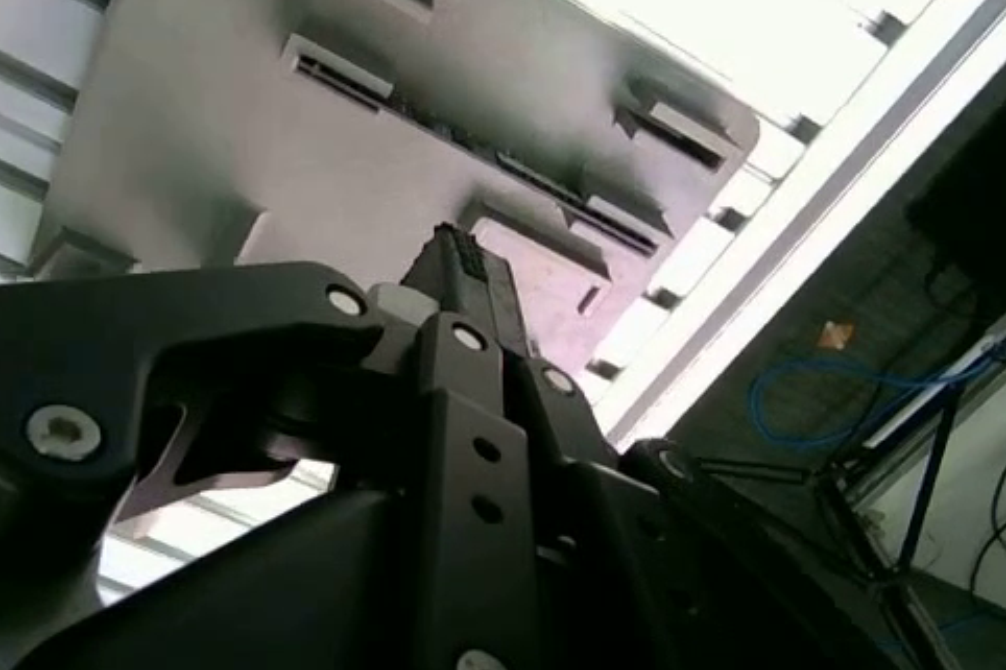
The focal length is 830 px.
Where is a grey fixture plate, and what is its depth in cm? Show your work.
Pixel: (207, 153)
Edge pixels: (107, 23), (703, 212)
Apparent size = sqrt((703 - 107)^2 + (212 - 23)^2) = 625 px
Physical size: about 22.0 cm
Depth = focal length * physical size / apparent size = 830 * 22.0 / 625 = 29.2 cm
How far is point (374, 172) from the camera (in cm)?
29.9
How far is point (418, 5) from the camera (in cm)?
24.6
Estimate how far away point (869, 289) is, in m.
1.239
